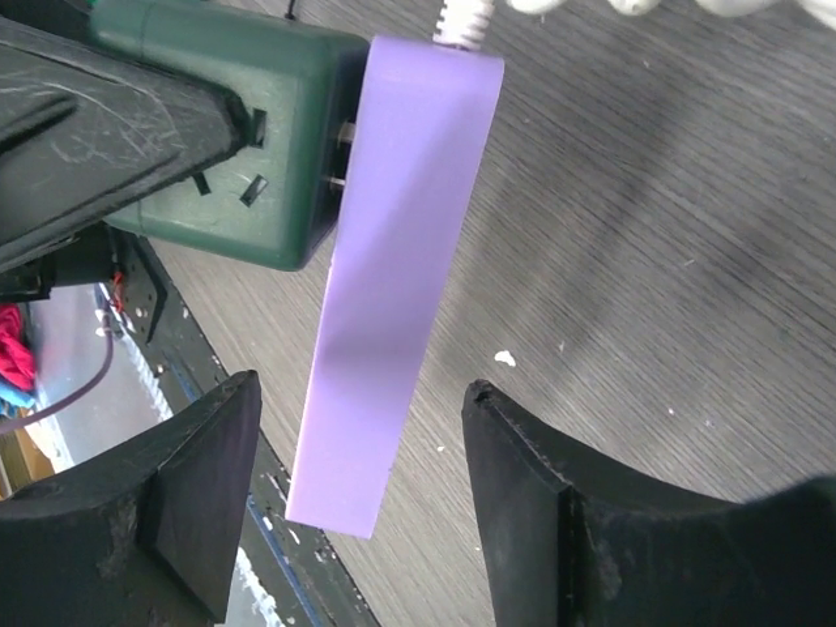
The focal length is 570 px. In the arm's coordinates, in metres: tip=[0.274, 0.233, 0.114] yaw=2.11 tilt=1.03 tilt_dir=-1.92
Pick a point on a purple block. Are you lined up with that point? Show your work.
Purple block: pixel (429, 85)
Where the gripper would land if it went straight down: (385, 382)
Offset right in the image ≈ 0.023 m
Offset up in the image ≈ 0.073 m
Image right, in the arm's axes = (cos(yaw), sin(yaw)) = (cos(2.11), sin(2.11)) = (-0.513, 0.858)
Image up, in the arm's axes = (-sin(yaw), cos(yaw)) = (-0.858, -0.513)
Move = offset right * image right + offset up * image up = 0.023 * (-0.513, 0.858) + 0.073 * (-0.858, -0.513) = (-0.074, -0.018) m
Goal = tip + move = (0.274, 0.233) + (-0.074, -0.018) = (0.200, 0.215) m
Distance to move = sqrt((-0.074)^2 + (-0.018)^2) = 0.076 m
Lined up (within 0.02 m)? 0.076 >= 0.02, so no
